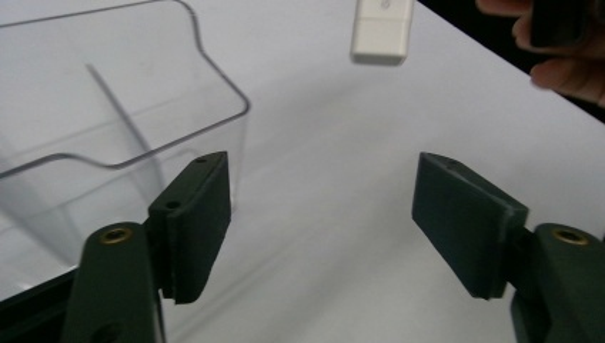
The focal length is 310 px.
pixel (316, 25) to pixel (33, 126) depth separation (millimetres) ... 146
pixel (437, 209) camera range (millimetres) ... 95
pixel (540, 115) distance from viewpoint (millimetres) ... 350
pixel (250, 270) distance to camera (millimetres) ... 176
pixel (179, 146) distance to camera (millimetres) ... 208
